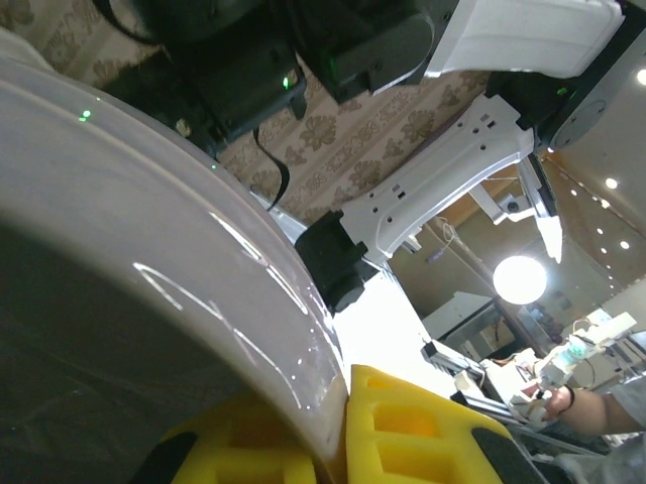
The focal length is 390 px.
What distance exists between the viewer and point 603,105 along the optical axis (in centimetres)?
33.7

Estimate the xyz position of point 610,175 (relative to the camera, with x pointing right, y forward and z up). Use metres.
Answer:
(2.813, 3.857, 0.662)

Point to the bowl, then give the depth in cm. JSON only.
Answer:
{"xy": [151, 271], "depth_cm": 5.0}

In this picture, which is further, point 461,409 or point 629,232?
point 629,232

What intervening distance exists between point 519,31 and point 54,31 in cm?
53.0

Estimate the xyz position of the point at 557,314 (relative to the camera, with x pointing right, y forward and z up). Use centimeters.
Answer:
(218.4, 368.4, -67.6)

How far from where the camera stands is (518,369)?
96.9 centimetres

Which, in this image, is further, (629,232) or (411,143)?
(629,232)

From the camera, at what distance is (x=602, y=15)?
0.912 feet

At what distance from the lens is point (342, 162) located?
745mm

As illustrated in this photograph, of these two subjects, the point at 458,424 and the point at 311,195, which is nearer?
the point at 458,424

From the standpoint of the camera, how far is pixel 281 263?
71 mm

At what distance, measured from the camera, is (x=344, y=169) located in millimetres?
757

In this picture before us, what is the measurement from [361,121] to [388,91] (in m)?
0.067

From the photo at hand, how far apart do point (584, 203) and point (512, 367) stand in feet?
13.018

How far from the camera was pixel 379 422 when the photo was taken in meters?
0.071

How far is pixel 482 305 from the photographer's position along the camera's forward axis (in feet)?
10.250

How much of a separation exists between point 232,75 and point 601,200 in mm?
4888
